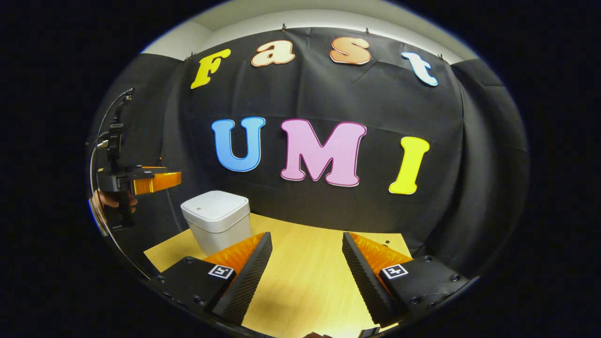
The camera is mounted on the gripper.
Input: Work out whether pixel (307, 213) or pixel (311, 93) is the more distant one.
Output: I'd go with pixel (307, 213).
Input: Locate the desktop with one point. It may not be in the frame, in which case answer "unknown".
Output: (305, 277)
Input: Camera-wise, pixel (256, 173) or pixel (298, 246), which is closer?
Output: Pixel (298, 246) is closer to the camera.
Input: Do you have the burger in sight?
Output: No.
